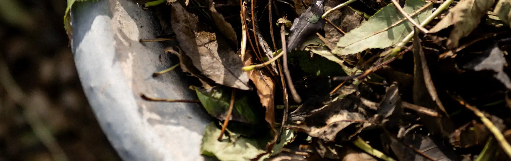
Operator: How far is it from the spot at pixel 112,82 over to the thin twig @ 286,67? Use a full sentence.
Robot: The real-world distance between the spot at pixel 112,82 and the thin twig @ 286,67 is approximately 11.5 cm.
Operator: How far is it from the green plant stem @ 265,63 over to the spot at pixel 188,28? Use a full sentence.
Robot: The real-world distance between the green plant stem @ 265,63 and the spot at pixel 188,28 is approximately 6.0 cm.
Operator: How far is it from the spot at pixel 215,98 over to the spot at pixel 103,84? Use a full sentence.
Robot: The real-world distance between the spot at pixel 215,98 and the spot at pixel 103,84 is approximately 7.4 cm.
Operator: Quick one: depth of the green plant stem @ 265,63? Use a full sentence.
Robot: The picture puts the green plant stem @ 265,63 at a depth of 26.2 cm.
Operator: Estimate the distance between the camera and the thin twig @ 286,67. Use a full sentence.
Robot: The thin twig @ 286,67 has a depth from the camera of 25.3 cm.
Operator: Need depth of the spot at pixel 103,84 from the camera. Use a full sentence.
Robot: The range from the camera to the spot at pixel 103,84 is 24.5 cm.
